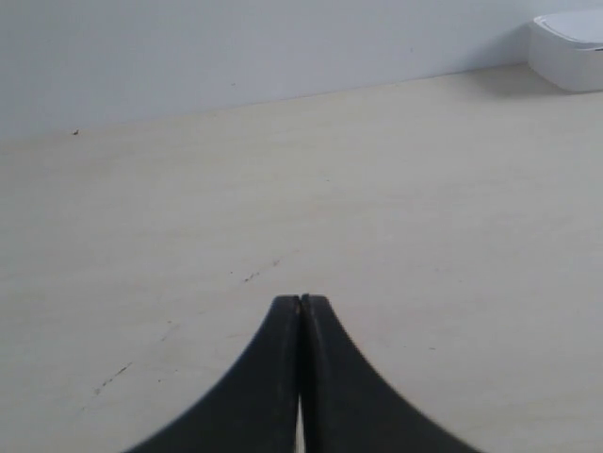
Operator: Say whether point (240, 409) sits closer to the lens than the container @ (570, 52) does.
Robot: Yes
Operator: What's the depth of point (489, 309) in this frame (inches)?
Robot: 12.8 inches or so.
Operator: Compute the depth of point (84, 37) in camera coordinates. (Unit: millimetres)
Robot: The depth is 585 millimetres.
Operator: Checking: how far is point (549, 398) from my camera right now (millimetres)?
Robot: I'd say 269 millimetres.
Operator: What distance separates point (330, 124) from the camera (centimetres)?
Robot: Estimated at 59.1 centimetres.
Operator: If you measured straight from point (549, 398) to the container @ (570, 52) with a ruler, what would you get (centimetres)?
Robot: It comes to 44.8 centimetres.
